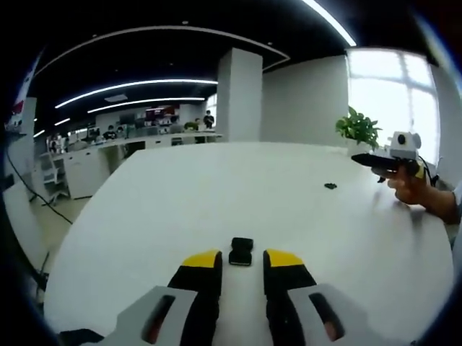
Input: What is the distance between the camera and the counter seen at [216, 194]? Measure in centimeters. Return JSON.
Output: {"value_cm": 24.3}
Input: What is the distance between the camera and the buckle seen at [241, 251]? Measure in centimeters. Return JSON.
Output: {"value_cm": 12.2}
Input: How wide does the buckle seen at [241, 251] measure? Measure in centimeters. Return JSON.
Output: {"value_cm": 1.7}
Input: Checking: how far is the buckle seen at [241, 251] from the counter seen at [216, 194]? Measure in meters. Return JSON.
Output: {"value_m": 0.131}
